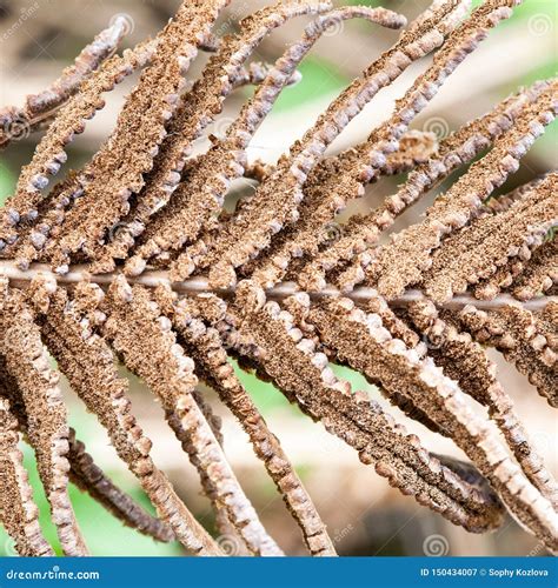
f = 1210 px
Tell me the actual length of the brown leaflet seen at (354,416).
Roughly 1.7 inches.

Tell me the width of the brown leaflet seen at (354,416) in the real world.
Roughly 0.2 inches.

